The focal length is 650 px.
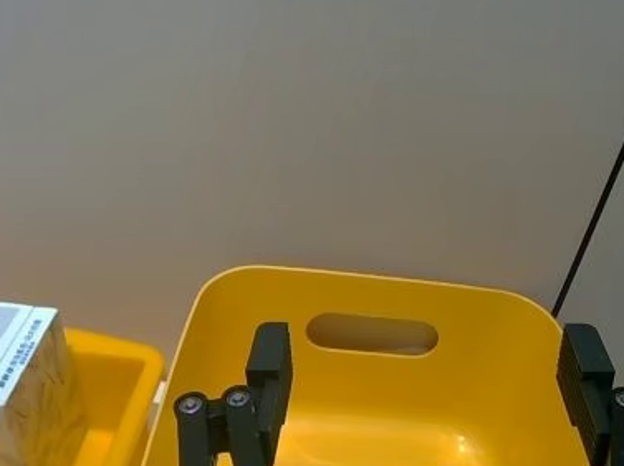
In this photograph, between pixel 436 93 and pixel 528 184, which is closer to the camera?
pixel 436 93

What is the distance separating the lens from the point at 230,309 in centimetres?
37.5

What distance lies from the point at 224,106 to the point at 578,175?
185 mm

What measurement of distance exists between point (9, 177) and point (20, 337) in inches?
3.79

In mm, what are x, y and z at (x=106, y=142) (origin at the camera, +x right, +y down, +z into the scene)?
(-106, -48, 353)

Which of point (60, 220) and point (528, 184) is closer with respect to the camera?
point (528, 184)

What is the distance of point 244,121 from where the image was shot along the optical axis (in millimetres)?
334

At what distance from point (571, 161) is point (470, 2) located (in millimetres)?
100

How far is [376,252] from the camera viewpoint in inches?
14.71

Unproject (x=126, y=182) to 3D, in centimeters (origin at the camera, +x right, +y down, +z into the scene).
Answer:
(-10.0, -2.8, 36.7)

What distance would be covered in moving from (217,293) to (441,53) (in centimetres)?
17.4

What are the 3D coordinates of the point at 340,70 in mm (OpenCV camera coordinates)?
(14, -78, 309)

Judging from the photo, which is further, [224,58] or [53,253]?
[53,253]

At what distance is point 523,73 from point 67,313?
1.038 feet

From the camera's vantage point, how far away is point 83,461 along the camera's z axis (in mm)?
393

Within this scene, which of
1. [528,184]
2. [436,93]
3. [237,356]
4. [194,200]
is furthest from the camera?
[237,356]

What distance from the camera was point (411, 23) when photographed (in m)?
0.291

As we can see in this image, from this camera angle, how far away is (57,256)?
0.407m

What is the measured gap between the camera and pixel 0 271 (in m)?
0.420

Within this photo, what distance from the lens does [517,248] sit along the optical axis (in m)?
0.359

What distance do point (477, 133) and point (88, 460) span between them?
0.946ft

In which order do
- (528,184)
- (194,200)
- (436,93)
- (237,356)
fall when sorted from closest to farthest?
1. (436,93)
2. (528,184)
3. (194,200)
4. (237,356)

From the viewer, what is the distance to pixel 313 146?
33.7 centimetres
